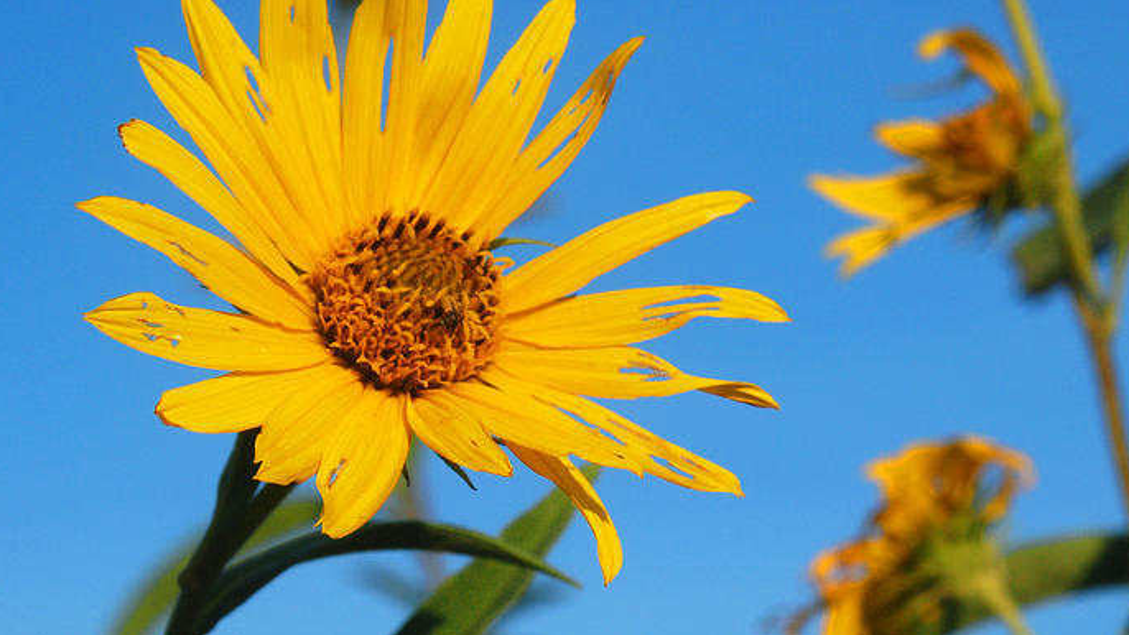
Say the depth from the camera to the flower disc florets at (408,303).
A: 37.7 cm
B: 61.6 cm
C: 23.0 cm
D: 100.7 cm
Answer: C
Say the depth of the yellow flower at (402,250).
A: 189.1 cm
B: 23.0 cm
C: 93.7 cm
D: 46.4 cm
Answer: B
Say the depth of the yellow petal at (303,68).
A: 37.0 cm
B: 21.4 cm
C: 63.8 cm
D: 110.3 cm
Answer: B
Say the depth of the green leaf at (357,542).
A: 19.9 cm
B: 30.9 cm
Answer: A
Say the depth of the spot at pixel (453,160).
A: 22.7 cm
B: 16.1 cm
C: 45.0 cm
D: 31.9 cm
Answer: A
